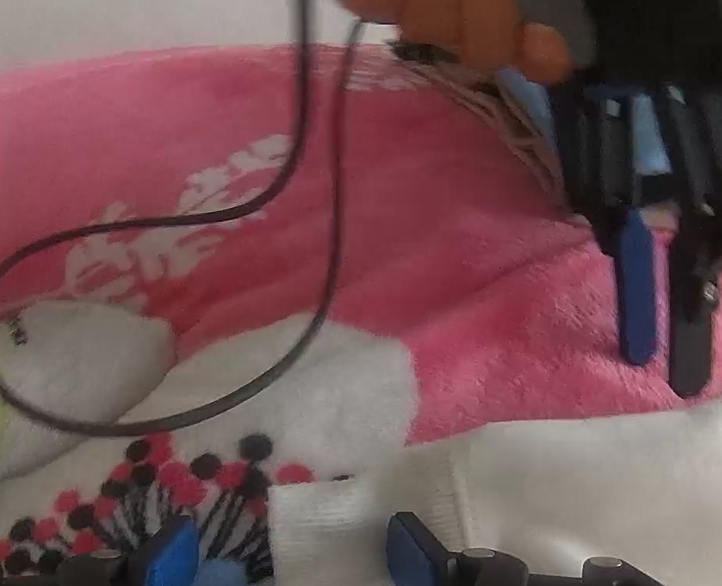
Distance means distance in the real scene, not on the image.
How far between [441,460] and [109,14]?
1.107 m

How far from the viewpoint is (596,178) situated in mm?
201

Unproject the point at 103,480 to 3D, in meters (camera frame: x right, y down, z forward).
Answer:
(-0.078, 0.056, 0.158)

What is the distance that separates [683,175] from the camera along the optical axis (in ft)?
0.483

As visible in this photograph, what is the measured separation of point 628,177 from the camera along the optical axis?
0.192 m

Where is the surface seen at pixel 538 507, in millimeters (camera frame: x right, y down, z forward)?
(57, 64, 165)

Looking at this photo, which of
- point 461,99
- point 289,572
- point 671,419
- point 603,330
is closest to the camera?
point 289,572

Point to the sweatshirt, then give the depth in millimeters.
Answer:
(688,517), 166 millimeters

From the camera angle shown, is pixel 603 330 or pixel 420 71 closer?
pixel 603 330

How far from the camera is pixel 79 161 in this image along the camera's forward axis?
302 millimetres

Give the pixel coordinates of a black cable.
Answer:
(335,245)

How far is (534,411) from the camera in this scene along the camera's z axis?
197mm

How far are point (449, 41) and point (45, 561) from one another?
7.89 inches

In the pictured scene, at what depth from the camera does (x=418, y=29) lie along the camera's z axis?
0.171m

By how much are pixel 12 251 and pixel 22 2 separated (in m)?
0.940

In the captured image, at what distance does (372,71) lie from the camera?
0.386 meters

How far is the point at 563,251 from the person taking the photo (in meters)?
0.258

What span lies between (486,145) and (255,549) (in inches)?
9.93

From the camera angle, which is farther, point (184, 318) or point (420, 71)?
point (420, 71)
